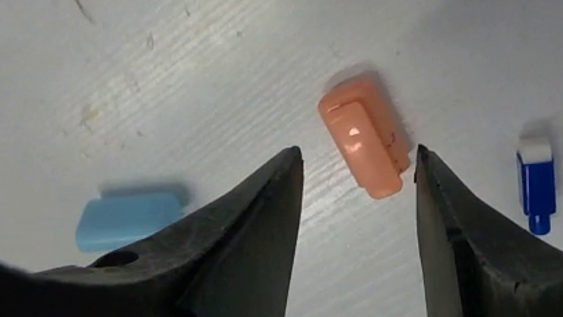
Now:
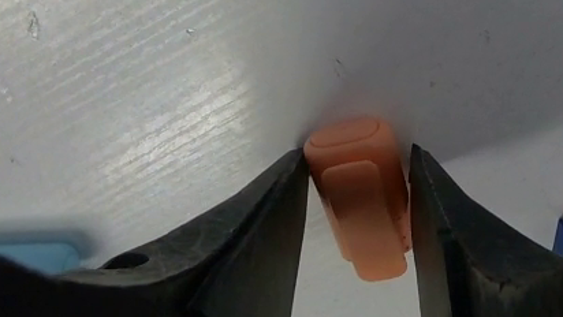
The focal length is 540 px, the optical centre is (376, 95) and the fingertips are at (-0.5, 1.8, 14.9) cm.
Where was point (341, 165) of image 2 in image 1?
[344, 114]
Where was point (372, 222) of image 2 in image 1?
[372, 152]
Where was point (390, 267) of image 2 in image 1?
[388, 185]
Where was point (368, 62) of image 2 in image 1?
[352, 42]
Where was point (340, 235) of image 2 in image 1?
[350, 164]
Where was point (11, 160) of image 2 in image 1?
[139, 134]
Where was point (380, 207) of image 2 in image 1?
[375, 138]
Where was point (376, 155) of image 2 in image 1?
[369, 101]
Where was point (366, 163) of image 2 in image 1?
[363, 110]
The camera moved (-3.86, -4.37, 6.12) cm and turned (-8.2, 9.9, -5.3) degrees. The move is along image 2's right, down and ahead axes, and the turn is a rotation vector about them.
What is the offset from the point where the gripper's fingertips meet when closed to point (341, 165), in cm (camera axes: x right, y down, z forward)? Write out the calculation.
Match in image 1: (344, 114)
Lens distortion: small
Corrected for the turn = (344, 114) rotated by (8.2, -9.9, 5.3) degrees = (250, 28)
Shift in y = 28 − 165 = -137 px
Pixels from centre = 28 − 95 = -67 px
Depth = (focal length × move down − pixels from centre × move ahead) / shift = (540 × (-4.37) − (-67) × 6.12) / (-137) = (-2359.8 − (-410.04)) / (-137) = -1949.76 / (-137) = 14.2 cm
Right of the camera = (x − centre x) × depth / focal length = (341 − 376) × 14.2 / 540 = -0.9 cm
Down from the camera = (y − centre y) × depth / focal length = (165 − 95) × 14.2 / 540 = 1.8 cm
Offset = (right, down, depth) − fingertips = (-0.9, 1.8, 14.2) − (-0.5, 1.8, 14.9) = (-0.4, 0.0, -0.7) cm
If I closed now, would that point be between the fingertips? yes
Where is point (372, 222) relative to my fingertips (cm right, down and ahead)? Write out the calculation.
Match in image 1: (372, 152)
Lens distortion: small
Corrected for the turn = (372, 152) rotated by (8.2, -9.9, 5.3) degrees = (276, 70)
Shift in y = 70 − 222 = -152 px
Pixels from centre = 70 − 95 = -25 px
Depth = (focal length × move down − pixels from centre × move ahead) / shift = (540 × (-4.37) − (-25) × 6.12) / (-152) = (-2359.8 − (-153)) / (-152) = -2206.8 / (-152) = 14.5 cm
Right of the camera = (x − centre x) × depth / focal length = (372 − 376) × 14.5 / 540 = -0.1 cm
Down from the camera = (y − centre y) × depth / focal length = (222 − 95) × 14.5 / 540 = 3.4 cm
Offset = (right, down, depth) − fingertips = (-0.1, 3.4, 14.5) − (-0.5, 1.8, 14.9) = (0.4, 1.6, -0.4) cm
If I closed now, would that point be between the fingertips? yes
